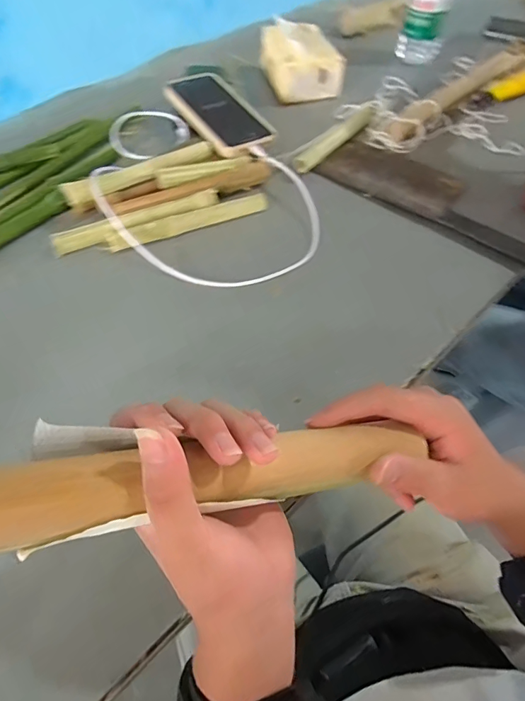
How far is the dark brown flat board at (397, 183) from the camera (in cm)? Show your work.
Edge pixels: (330, 154), (455, 202)
Physical size ≈ 16.9 cm
Size in pixels = √((455 − 330)² + (202 − 154)²) = 134 px
Focal length ≈ 420 px
Depth = focal length × physical size / size in pixels = 420 × 16.9 / 134 = 53.0 cm
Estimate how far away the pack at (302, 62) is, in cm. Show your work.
Edge pixels: (259, 62), (346, 62)
Physical size ≈ 13.3 cm
Size in pixels = 346 − 259 = 87 px
Depth = focal length × physical size / size in pixels = 420 × 13.3 / 87 = 64.2 cm
